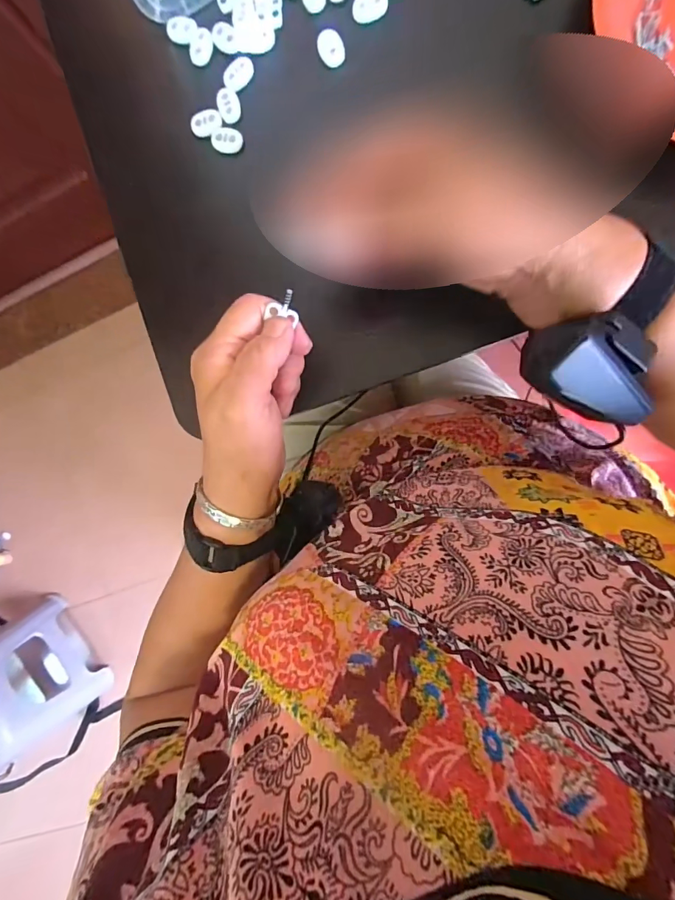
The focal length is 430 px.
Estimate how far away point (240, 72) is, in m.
0.297
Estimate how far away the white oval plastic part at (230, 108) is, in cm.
30.3
